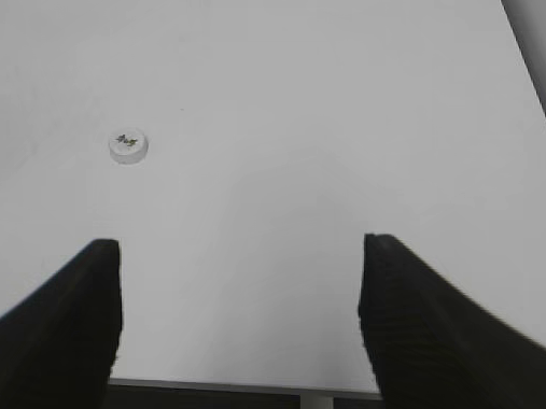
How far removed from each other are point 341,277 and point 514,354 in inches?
11.94

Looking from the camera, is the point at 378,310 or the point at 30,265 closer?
the point at 378,310

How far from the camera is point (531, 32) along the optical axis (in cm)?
55.0

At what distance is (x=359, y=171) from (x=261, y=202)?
3.35 inches

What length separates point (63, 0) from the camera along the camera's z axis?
1.676 feet

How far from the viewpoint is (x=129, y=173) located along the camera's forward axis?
41.1 centimetres

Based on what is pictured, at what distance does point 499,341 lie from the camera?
81 millimetres

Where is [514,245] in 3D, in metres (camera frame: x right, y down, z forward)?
(0.177, 0.030, 0.402)

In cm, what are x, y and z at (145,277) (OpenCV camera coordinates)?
(-8.8, 5.0, 36.7)

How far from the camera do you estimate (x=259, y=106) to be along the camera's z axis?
1.498ft

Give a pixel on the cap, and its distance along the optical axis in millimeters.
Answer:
(127,145), 415 millimeters

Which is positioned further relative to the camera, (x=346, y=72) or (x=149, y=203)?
(x=346, y=72)

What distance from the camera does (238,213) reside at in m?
0.399

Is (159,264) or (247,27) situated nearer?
(159,264)

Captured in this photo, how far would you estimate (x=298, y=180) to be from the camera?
418 mm

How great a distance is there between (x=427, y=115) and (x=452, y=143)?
0.113 ft

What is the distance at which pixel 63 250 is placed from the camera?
0.373 m

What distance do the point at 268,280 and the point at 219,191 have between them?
8.2cm
